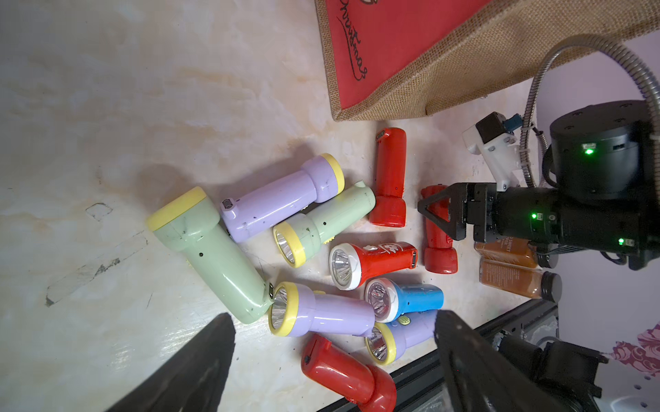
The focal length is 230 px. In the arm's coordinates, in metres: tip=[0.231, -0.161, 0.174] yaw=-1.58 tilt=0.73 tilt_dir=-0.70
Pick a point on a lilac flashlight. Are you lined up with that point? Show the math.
Lilac flashlight: pixel (251, 213)
Spot straight below the gripper: (254, 261)
Gap right in the picture: about -0.011 m
Gap up in the picture: about 0.046 m
Picture right, in the arm's axes = (cos(yaw), sin(yaw)) = (cos(-1.58), sin(-1.58)) = (-0.009, -1.000)
Picture up, in the arm's axes = (-sin(yaw), cos(yaw)) = (1.000, -0.009)
Move = gap right * picture right + gap up * picture up = -0.011 * (-0.009, -1.000) + 0.046 * (1.000, -0.009) = (0.046, 0.011) m
Goal = tip + move = (0.231, -0.161) + (0.046, 0.011) = (0.277, -0.150) m
Distance to move = sqrt(0.046^2 + 0.011^2) = 0.047 m
Lined up (within 0.02 m)? 0.047 >= 0.02, so no
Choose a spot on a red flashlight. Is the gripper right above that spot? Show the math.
Red flashlight: pixel (365, 384)
Spot straight below the gripper: (254, 261)
Gap right in the picture: about 0.119 m
Gap up in the picture: about -0.135 m
Picture right, in the arm's axes = (cos(yaw), sin(yaw)) = (cos(-1.58), sin(-1.58)) = (-0.009, -1.000)
Picture up, in the arm's axes = (-sin(yaw), cos(yaw)) = (1.000, -0.009)
Move = gap right * picture right + gap up * picture up = 0.119 * (-0.009, -1.000) + (-0.135) * (1.000, -0.009) = (-0.136, -0.118) m
Goal = tip + move = (0.231, -0.161) + (-0.136, -0.118) = (0.095, -0.279) m
Distance to move = sqrt((-0.136)^2 + (-0.118)^2) = 0.180 m
Lined up (within 0.02 m)? 0.180 >= 0.02, so no
